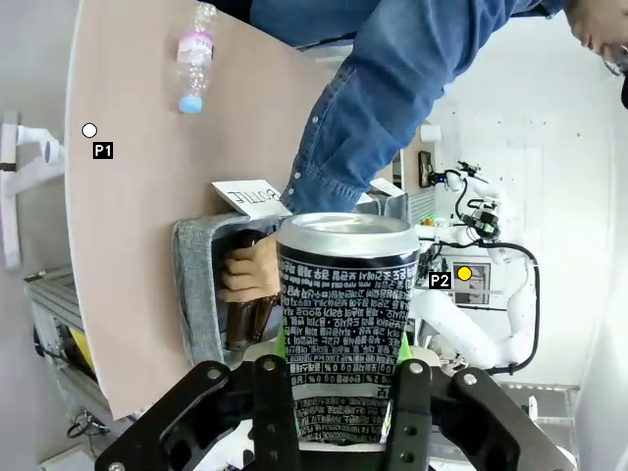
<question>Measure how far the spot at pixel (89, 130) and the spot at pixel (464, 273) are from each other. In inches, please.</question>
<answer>123.0</answer>
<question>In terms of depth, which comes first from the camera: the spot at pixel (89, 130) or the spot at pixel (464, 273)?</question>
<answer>spot at pixel (89, 130)</answer>
